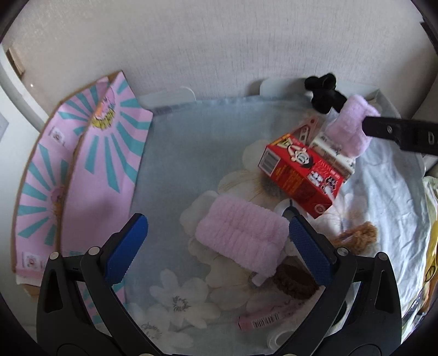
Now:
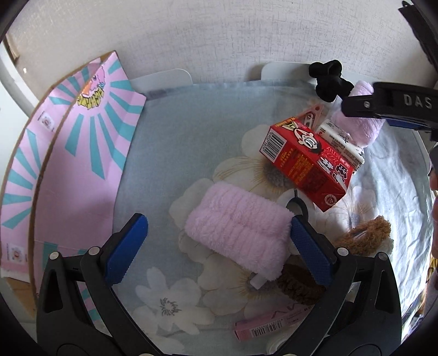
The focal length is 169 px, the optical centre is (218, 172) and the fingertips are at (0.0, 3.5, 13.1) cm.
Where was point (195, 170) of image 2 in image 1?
[201, 183]
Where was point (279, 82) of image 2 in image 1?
[277, 97]
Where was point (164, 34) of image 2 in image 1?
[167, 54]
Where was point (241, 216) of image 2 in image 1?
[238, 222]
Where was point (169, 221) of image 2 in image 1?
[179, 229]
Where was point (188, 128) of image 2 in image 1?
[194, 144]
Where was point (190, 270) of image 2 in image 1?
[198, 271]
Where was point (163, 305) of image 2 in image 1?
[175, 302]
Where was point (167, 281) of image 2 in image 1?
[179, 281]
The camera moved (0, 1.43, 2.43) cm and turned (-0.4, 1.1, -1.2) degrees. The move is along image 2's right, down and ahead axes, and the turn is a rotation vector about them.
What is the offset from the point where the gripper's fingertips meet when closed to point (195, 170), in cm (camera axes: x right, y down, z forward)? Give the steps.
Same point in image 1: (201, 183)
Lens distortion: small
With the camera's turn undone = (201, 183) rotated by (0.4, -1.1, 1.2) degrees = (198, 181)
Shift in y = 181 - 170 = 11 px
Pixels from centre = 181 - 172 = 9 px
Depth = (focal length × move down - pixels from centre × move ahead) / shift = (169 × 1.43 - 9 × 2.43) / 11 = (241.67 - 21.87) / 11 = 219.8 / 11 = 20.0 cm
Right of the camera = (x - centre x) × depth / focal length = (195 - 218) × 20.0 / 169 = -2.7 cm
Down from the camera = (y - centre y) × depth / focal length = (170 - 172) × 20.0 / 169 = -0.2 cm
Offset = (right, down, depth) - fingertips = (-2.7, -0.2, 20.0) - (0.0, 3.5, 13.1) = (-2.7, -3.7, 6.9) cm
Between the fingers? no
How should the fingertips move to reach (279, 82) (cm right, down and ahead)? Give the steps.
Same point in image 1: (277, 97)
Lens distortion: too large to triangulate
Estimated depth ≈ 22.1 cm
Right of the camera ≈ 9.5 cm
Down from the camera ≈ -13.9 cm
Offset = (right, down, depth) - fingertips = (9.5, -13.9, 22.1) - (0.0, 3.5, 13.1) = (9.5, -17.4, 9.0) cm
Between the fingers? no
